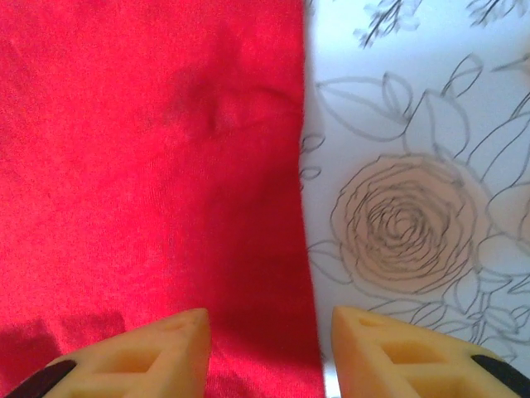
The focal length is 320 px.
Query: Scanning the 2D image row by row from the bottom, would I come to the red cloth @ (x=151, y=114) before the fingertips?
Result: No
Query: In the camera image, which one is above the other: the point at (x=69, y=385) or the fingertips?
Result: The fingertips
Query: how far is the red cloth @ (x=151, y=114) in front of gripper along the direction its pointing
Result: 0.032 m
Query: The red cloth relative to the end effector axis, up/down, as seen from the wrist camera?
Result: Up by 0.053 m
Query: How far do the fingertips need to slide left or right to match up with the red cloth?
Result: Left by 0.036 m
